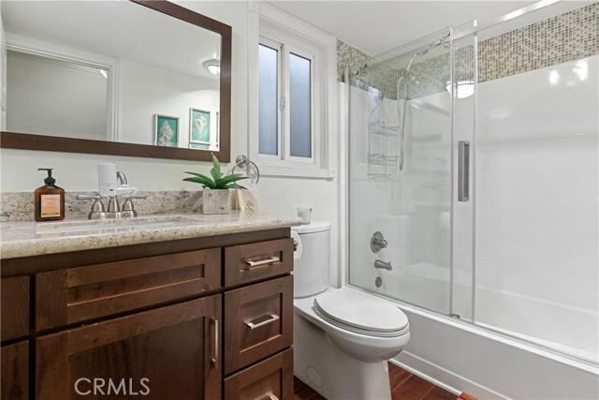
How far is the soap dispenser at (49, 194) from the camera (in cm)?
102.6
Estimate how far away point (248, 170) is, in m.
1.675
